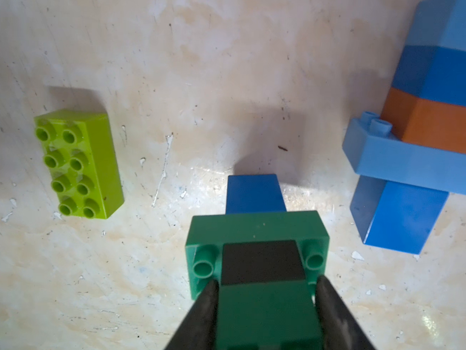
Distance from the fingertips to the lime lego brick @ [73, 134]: 13.1 cm.
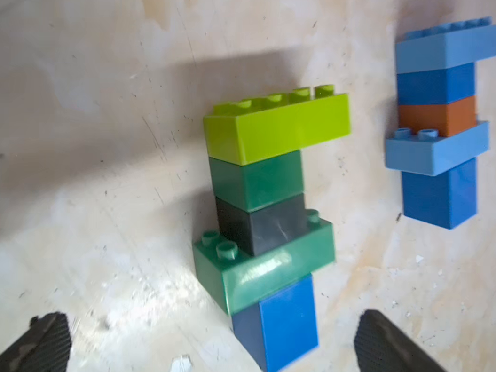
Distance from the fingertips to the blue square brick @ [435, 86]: 18.9 cm.
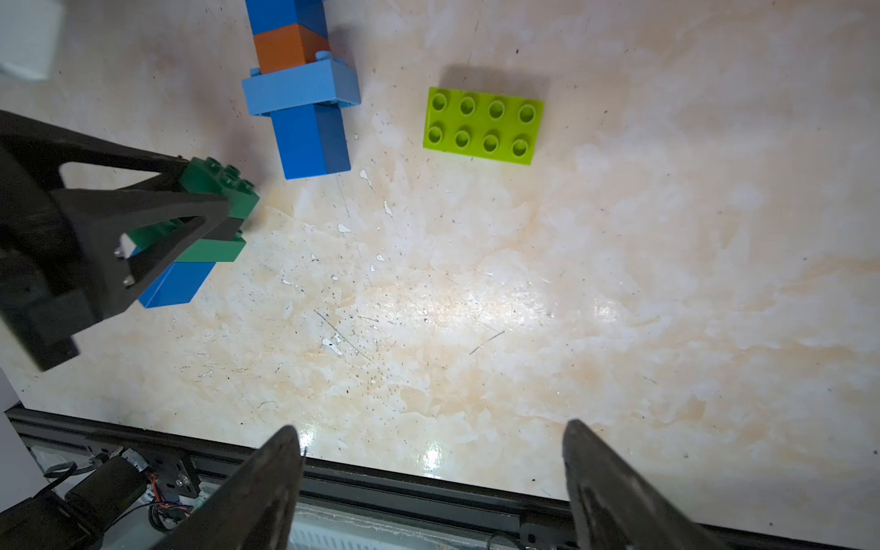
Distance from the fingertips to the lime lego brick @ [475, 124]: 15.0 cm.
